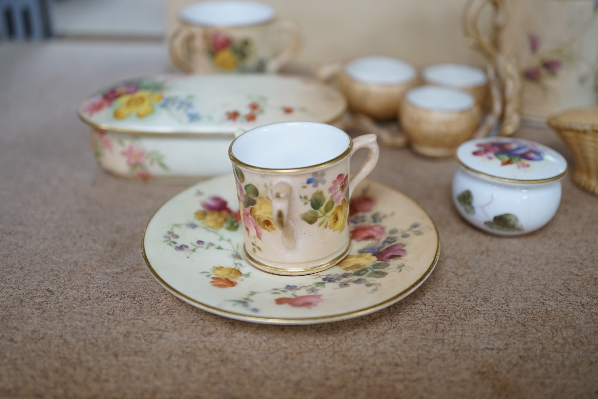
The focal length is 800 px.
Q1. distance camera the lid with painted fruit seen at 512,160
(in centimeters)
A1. 32.0

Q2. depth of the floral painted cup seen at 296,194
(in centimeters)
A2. 27.7

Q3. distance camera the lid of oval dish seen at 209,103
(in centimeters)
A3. 35.8

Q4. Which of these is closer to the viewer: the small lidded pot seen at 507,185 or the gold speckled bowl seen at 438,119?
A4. small lidded pot

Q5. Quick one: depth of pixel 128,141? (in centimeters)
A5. 35.6

